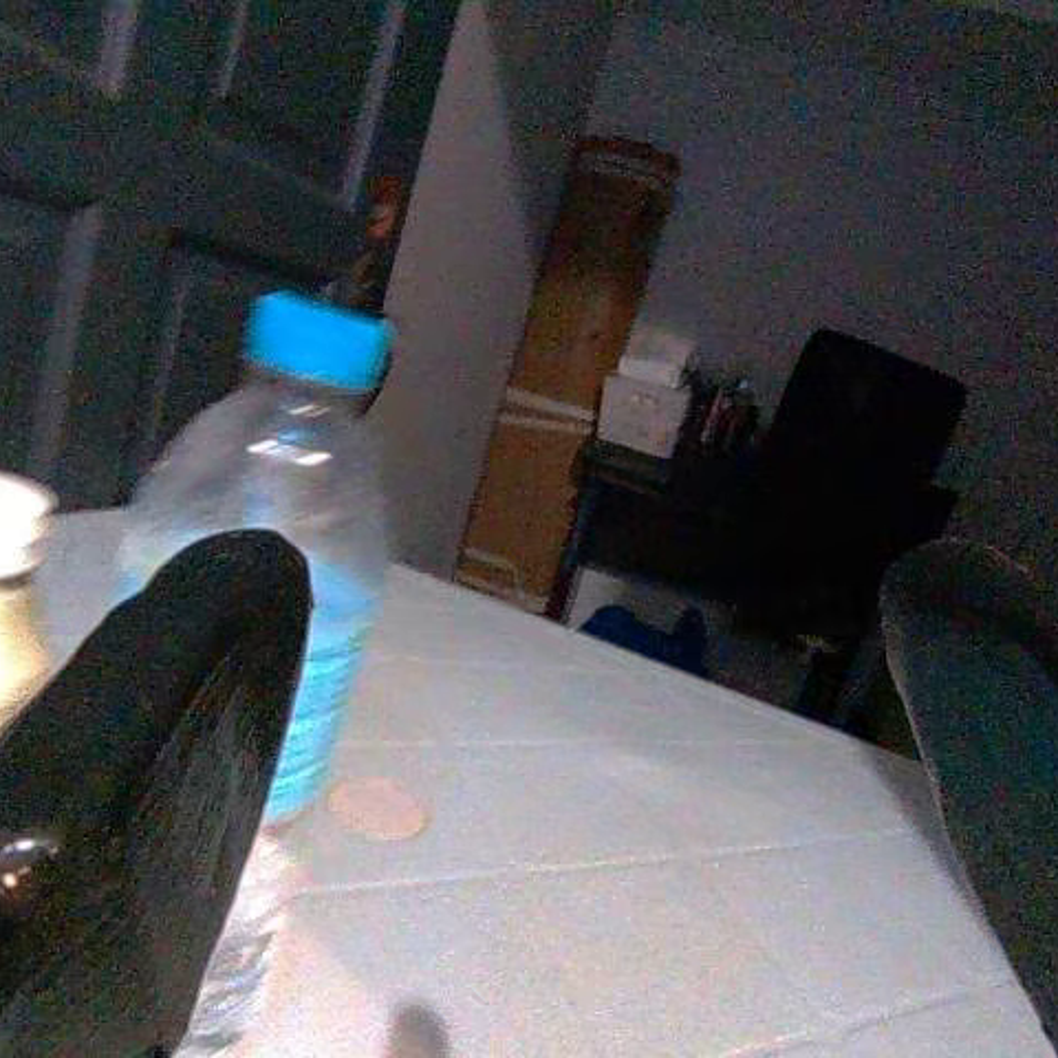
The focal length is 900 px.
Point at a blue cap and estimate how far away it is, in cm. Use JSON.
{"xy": [311, 340], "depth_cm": 22.0}
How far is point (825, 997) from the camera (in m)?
0.356
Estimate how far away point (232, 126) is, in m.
0.711
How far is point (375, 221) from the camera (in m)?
0.939
